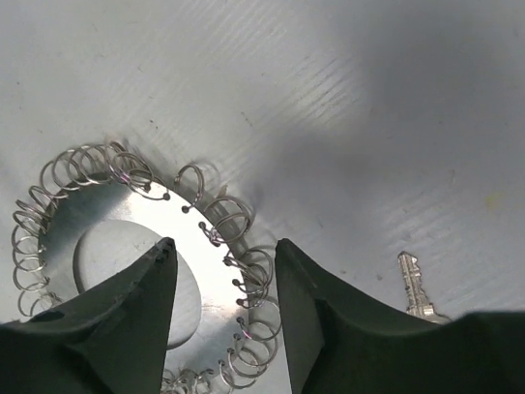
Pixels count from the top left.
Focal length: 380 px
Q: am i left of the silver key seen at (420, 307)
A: yep
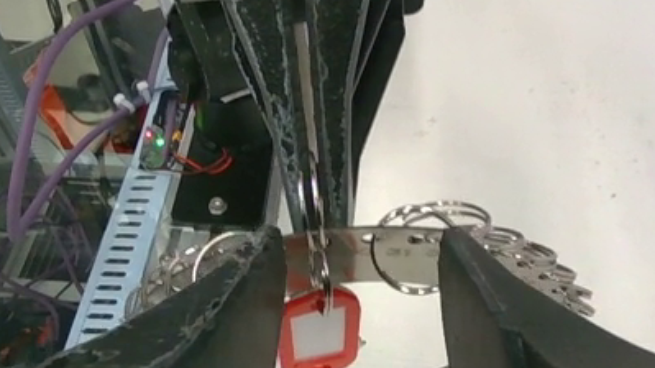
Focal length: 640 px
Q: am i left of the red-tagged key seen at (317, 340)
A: nope
